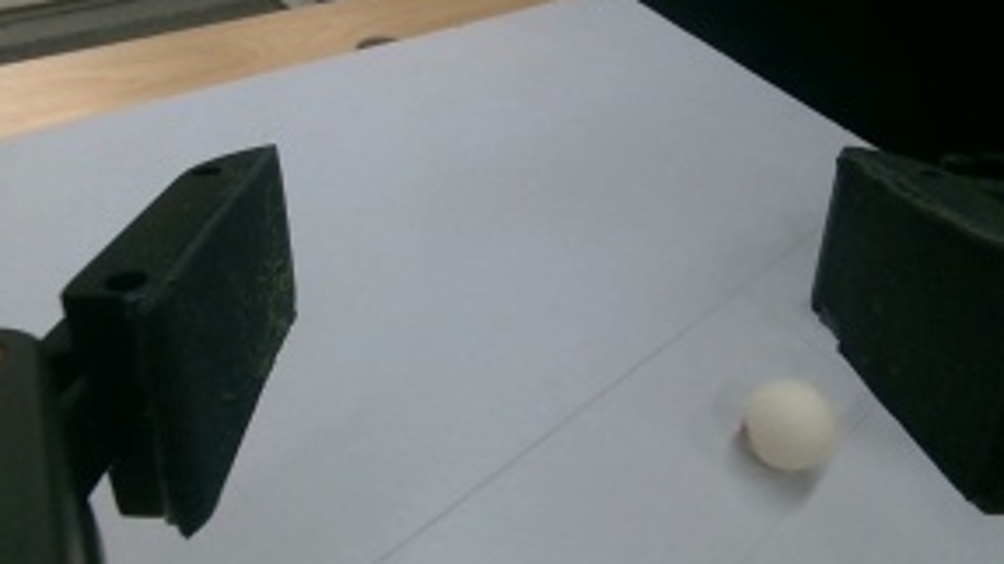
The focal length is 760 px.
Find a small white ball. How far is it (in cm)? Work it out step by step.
Pixel: (788, 422)
Opposite edges: (740, 414), (835, 438)
Span in pixels = sqrt((835 - 740)^2 + (438 - 414)^2) = 98 px
Real span: about 4.0 cm
Depth = focal length * real span / span in pixels = 760 * 4.0 / 98 = 31.0 cm
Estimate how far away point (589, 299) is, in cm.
40.2
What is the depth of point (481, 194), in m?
0.446
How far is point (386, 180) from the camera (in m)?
0.437
